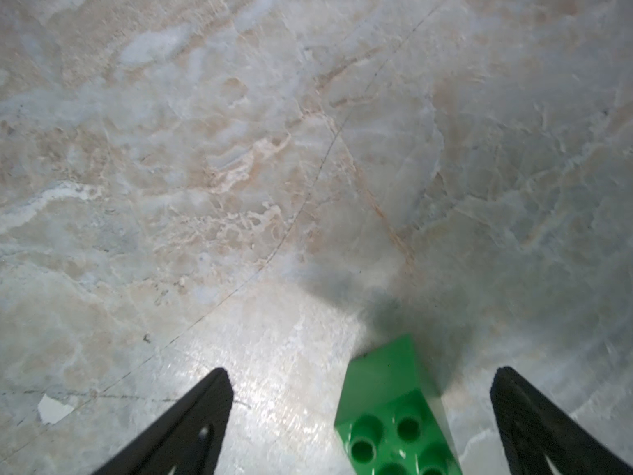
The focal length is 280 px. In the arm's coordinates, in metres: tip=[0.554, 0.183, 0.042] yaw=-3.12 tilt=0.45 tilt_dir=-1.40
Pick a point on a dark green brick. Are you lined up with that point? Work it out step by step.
Dark green brick: pixel (389, 392)
Going straight down, the gripper lands at: (362, 340)
Error right in the picture ≈ 0.011 m
Error up in the picture ≈ -0.002 m
Picture right, in the arm's axes = (cos(yaw), sin(yaw)) = (cos(-3.12), sin(-3.12)) = (-1.000, -0.022)
Picture up, in the arm's axes = (-sin(yaw), cos(yaw)) = (0.022, -1.000)
Move = error right × picture right + error up × picture up = 0.011 × (-1.000, -0.022) + (-0.002) × (0.022, -1.000) = (-0.011, 0.002) m
Target = tip + move = (0.554, 0.183) + (-0.011, 0.002) = (0.543, 0.185) m
Distance to move = √((-0.011)² + 0.002²) = 0.011 m
Lined up (within 0.02 m)? 0.011 < 0.02, so yes
